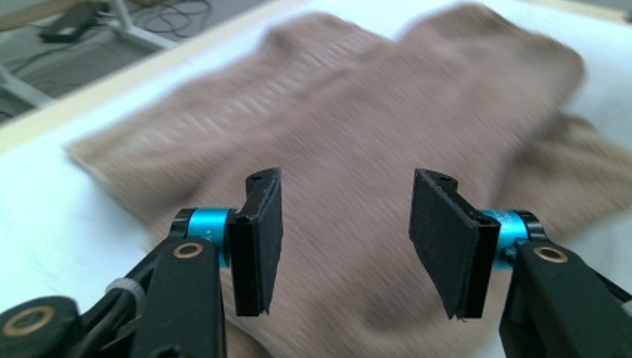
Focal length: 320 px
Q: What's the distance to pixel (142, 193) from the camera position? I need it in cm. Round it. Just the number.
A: 21
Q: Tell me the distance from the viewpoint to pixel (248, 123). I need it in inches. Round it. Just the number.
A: 11
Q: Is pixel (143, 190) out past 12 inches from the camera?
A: No
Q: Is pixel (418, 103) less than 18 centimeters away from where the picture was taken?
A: No
